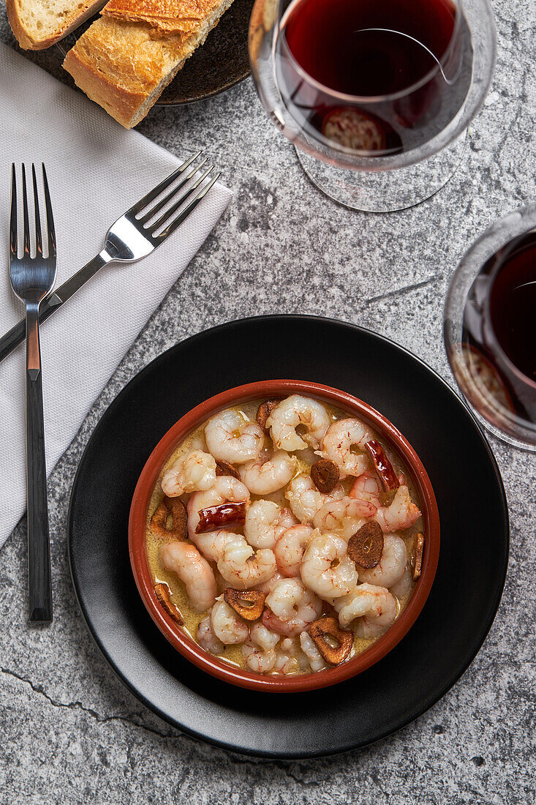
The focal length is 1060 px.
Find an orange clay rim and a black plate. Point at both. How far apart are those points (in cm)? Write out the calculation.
Orange clay rim: pixel (145, 573), depth ≈ 46.6 cm
Black plate: pixel (450, 587), depth ≈ 48.3 cm
Difference in the image plane ≈ 13.7 cm
Depth difference = 48.3 - 46.6 = 1.7 cm
Total distance = √(difference in the image plane² + depth difference²) = √(13.7² + 1.7²) = 13.8 cm
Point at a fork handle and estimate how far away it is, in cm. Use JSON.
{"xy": [35, 479], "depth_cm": 49.7}
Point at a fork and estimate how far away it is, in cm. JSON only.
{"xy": [32, 296], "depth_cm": 50.1}
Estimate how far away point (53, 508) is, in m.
0.51
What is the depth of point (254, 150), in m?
0.52
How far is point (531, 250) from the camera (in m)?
0.44
